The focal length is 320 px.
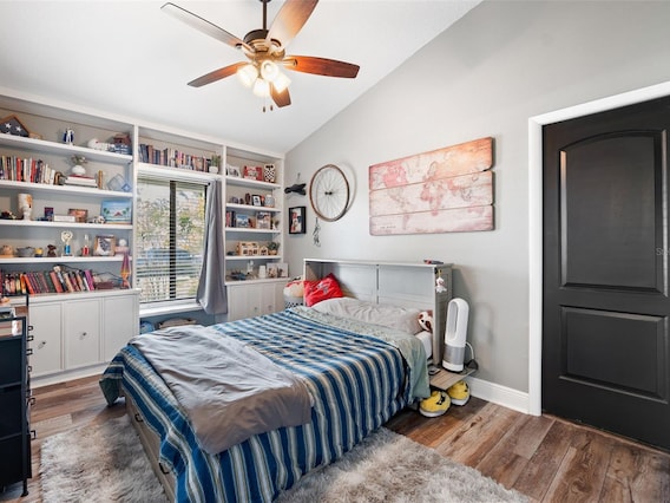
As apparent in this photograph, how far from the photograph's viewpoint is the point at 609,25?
2194 mm

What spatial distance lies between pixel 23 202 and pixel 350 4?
336 cm

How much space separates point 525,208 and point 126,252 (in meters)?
3.83

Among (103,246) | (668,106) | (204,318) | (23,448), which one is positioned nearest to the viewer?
(23,448)

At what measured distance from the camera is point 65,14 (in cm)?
218

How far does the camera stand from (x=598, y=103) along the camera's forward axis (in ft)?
7.33

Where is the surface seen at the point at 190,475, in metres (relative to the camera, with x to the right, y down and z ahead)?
(-0.57, 0.88, 1.24)

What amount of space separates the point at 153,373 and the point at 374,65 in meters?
3.28

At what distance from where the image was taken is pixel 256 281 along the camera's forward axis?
14.2ft

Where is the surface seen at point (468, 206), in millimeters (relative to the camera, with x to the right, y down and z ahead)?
(1145, -390, 2821)

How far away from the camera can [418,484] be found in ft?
5.61

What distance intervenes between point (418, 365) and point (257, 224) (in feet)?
10.1

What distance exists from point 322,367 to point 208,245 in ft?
8.94

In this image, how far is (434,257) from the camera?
3.07 m

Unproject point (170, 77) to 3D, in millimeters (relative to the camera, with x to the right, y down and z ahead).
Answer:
(-1520, -1602, 2897)

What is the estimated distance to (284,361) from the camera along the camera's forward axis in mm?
1999

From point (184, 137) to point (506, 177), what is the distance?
137 inches

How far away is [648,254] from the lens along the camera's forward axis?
2128 mm

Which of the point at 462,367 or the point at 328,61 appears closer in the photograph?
the point at 328,61

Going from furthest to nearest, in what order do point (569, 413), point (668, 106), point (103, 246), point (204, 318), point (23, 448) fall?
point (204, 318) → point (103, 246) → point (569, 413) → point (668, 106) → point (23, 448)

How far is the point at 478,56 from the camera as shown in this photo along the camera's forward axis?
2.78 meters

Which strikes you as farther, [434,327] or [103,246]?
[103,246]

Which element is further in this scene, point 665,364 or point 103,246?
point 103,246
